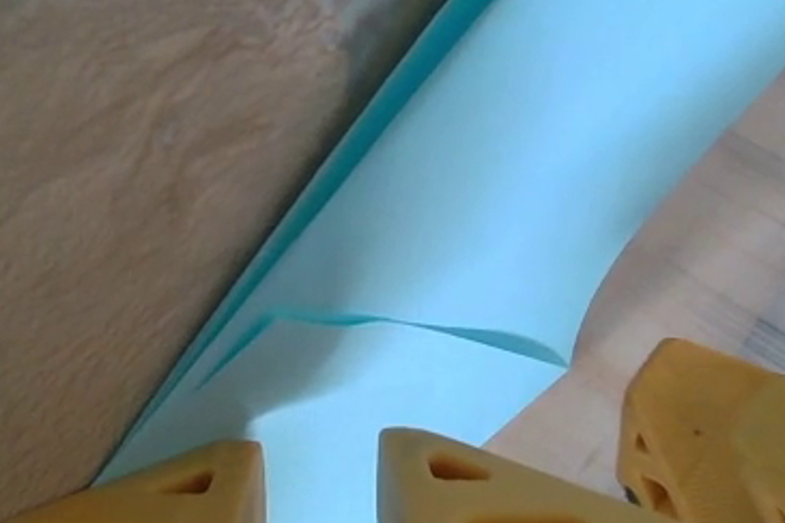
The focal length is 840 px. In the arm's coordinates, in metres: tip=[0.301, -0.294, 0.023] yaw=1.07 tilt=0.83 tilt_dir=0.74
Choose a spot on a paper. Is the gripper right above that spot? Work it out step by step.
Paper: at (416, 295)
Spot straight below the gripper: (288, 444)
Gap right in the image ≈ 0.020 m
Gap up in the image ≈ 0.009 m
Image right, in the arm's axes = (cos(yaw), sin(yaw)) = (cos(1.07), sin(1.07)) = (0.480, 0.877)
Image up, in the arm's axes = (-sin(yaw), cos(yaw)) = (-0.877, 0.480)
Move = gap right * image right + gap up * image up = 0.020 * (0.480, 0.877) + 0.009 * (-0.877, 0.480) = (0.002, 0.022) m
Goal = tip + move = (0.301, -0.294) + (0.002, 0.022) = (0.303, -0.272) m
Distance to move = sqrt(0.002^2 + 0.022^2) = 0.022 m
Lined up (within 0.02 m)? 0.022 >= 0.02, so no
